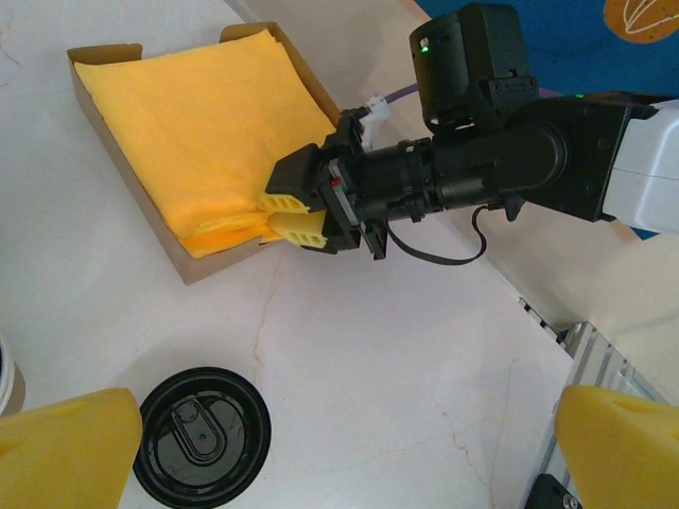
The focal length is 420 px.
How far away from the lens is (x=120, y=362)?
314 mm

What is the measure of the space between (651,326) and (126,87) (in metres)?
0.619

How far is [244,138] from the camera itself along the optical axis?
39.1 centimetres

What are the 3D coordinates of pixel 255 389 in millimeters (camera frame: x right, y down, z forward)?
(-62, 99, 302)

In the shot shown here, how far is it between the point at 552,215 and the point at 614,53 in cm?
18.2

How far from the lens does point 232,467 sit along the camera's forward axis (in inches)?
11.32

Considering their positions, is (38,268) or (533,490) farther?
(533,490)

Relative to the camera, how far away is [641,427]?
70 mm

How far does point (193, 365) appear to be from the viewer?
0.334 meters

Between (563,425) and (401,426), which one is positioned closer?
(563,425)

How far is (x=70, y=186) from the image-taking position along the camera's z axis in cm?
34.8

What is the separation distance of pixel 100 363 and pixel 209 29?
14.98 inches

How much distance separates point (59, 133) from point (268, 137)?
18.2cm

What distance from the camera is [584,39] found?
37.2cm

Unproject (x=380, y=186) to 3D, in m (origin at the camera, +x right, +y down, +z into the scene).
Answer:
(0.029, -0.048, 0.299)

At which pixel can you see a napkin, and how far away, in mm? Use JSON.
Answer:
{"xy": [191, 127], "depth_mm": 371}

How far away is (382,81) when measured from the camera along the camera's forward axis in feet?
1.703

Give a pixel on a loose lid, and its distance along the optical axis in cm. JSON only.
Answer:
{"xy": [202, 435], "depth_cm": 28.9}

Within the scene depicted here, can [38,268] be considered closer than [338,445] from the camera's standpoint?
Yes
